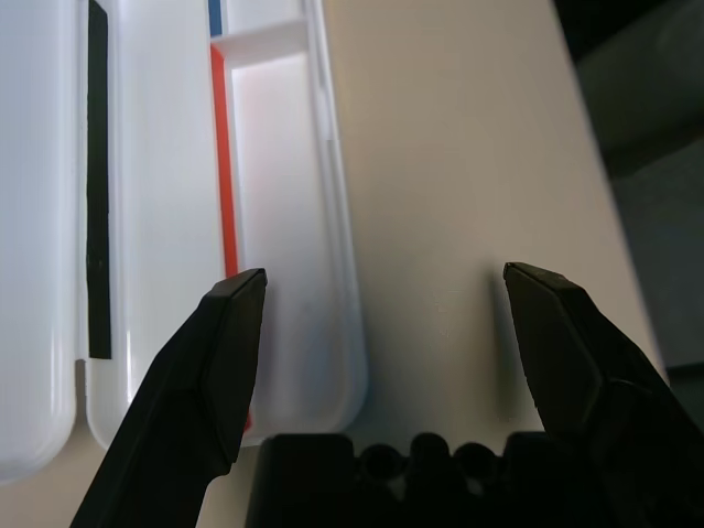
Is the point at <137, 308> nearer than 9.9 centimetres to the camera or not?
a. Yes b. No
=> b
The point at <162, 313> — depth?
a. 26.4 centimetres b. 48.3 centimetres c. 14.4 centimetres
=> c
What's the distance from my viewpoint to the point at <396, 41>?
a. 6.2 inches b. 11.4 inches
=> a
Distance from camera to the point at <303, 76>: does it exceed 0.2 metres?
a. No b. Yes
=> a
